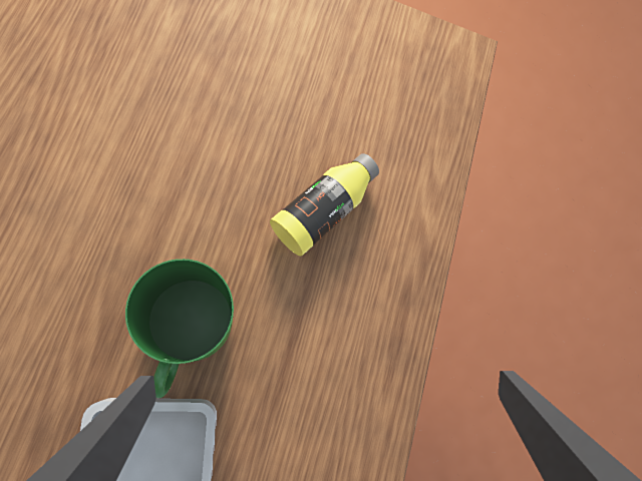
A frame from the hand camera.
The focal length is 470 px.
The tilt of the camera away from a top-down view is 17 degrees.
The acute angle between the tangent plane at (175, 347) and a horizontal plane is 0 degrees.
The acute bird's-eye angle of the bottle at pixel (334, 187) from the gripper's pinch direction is 43 degrees.
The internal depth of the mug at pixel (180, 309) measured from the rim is 103 mm.
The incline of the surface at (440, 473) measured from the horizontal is 0 degrees.
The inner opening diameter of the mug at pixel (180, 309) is 79 mm.
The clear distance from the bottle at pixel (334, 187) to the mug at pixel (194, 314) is 82 mm.
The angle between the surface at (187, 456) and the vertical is 90 degrees.
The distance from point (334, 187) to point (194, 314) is 189 mm.
